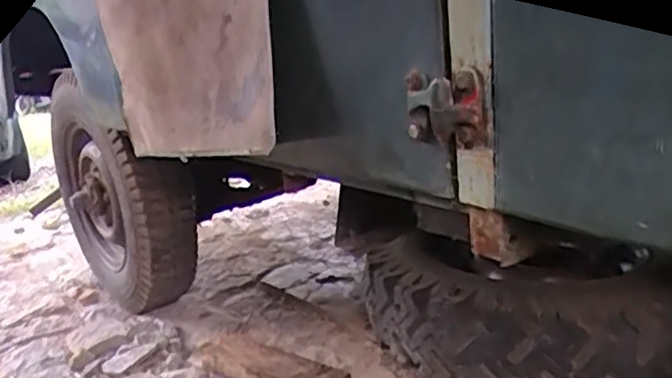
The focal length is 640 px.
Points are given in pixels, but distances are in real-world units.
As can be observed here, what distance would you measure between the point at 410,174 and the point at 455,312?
0.57 m

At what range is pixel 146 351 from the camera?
158.4cm

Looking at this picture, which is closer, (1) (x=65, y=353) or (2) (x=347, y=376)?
(2) (x=347, y=376)

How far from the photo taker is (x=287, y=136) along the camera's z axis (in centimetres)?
77.5

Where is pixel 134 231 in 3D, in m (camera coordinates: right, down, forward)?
(-0.468, 0.099, 1.497)

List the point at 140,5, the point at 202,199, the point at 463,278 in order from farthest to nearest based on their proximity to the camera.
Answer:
the point at 202,199, the point at 463,278, the point at 140,5

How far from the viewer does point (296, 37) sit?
72.9 cm

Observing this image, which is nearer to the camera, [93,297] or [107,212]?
[107,212]

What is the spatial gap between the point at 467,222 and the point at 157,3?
0.57 metres

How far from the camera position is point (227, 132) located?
2.830 ft

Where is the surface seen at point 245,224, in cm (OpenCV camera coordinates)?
(-34.0, 13.3, 243.1)

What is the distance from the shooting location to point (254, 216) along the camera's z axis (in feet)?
8.42

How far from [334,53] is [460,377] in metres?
0.75

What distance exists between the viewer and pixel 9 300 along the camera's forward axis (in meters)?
1.95

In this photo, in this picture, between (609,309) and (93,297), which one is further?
(93,297)

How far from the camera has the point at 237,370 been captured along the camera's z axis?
141.3 cm

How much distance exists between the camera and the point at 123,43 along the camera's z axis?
1.02 metres

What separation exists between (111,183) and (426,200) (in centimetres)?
114.9

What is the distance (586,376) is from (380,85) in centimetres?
71.9

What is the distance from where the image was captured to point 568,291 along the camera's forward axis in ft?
3.70

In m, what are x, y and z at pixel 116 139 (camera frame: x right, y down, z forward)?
(-0.489, -0.111, 1.438)

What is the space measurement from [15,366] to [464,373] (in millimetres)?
1070

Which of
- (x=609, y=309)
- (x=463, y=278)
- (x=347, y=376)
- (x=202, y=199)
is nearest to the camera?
(x=609, y=309)
